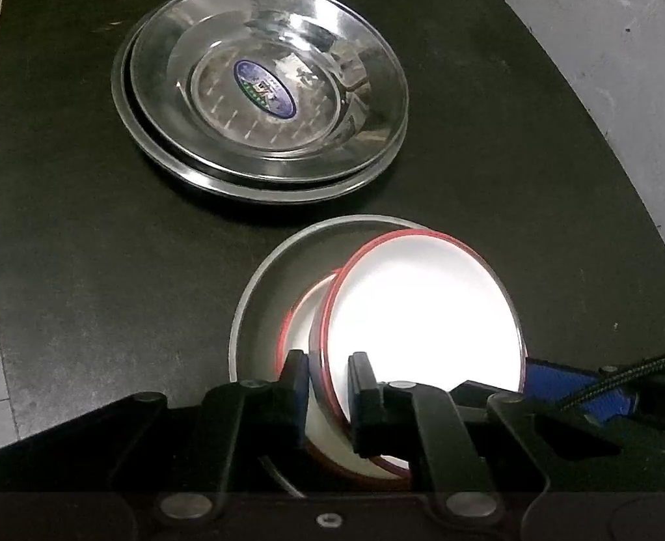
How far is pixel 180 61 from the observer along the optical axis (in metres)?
0.26

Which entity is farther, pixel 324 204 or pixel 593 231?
pixel 593 231

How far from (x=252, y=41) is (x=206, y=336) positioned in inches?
7.39

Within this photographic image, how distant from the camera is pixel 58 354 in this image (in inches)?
7.46

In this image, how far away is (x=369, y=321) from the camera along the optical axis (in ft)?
0.56

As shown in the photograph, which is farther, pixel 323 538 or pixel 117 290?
pixel 117 290

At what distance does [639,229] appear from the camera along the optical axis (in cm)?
36.5

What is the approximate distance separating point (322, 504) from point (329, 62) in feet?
0.93

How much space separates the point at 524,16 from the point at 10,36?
486mm

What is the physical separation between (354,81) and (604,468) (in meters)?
0.27

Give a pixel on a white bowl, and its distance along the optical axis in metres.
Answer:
(422,313), 0.179 metres

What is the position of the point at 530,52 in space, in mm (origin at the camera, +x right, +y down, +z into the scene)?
(200, -216, 424)

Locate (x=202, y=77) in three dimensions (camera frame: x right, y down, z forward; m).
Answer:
(-0.076, -0.112, 0.262)

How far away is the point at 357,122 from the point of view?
27.6cm

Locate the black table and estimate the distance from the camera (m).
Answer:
(77, 255), 0.210 m

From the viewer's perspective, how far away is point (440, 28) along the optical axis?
1.262ft

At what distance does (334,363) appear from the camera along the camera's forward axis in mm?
154

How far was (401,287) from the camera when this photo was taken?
17.7 cm

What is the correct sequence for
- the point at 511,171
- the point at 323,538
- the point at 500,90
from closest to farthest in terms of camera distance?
the point at 323,538 → the point at 511,171 → the point at 500,90
